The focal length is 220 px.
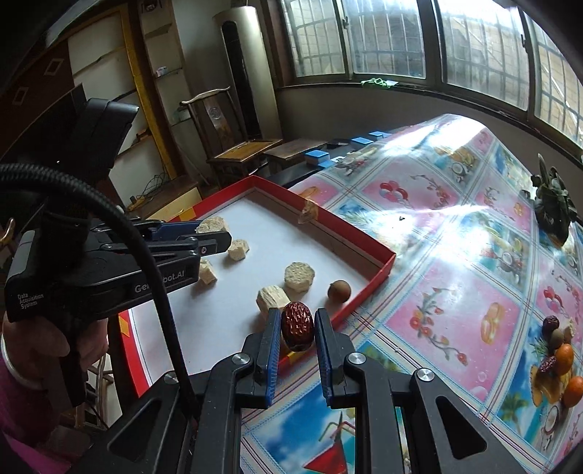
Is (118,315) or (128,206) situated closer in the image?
(118,315)

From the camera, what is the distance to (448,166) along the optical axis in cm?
30.5

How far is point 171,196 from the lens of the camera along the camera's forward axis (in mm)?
1503

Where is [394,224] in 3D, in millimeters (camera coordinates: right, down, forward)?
(134, -46, 274)

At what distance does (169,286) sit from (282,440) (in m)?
0.137

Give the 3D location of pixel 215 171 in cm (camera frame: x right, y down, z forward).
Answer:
(-59.1, -66.3, 153.7)

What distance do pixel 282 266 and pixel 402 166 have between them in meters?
0.266

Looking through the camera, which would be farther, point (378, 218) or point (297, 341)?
point (378, 218)

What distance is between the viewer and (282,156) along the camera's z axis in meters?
1.236

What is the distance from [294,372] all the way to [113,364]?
7.67 inches

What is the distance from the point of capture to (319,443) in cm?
12.4

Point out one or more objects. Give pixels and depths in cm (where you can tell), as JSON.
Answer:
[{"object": "dark red wrinkled date", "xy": [297, 325], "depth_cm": 11.6}, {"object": "dark plant ornament", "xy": [554, 204]}, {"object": "glossy patterned cloth", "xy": [456, 255], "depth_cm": 21.9}]

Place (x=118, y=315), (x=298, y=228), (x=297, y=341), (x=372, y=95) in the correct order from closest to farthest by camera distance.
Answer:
(x=297, y=341)
(x=118, y=315)
(x=298, y=228)
(x=372, y=95)

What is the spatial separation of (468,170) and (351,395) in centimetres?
43.7

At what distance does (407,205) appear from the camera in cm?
29.3

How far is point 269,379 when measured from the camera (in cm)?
7.2

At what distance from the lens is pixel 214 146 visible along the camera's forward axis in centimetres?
147.1

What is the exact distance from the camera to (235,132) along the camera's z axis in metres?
1.561
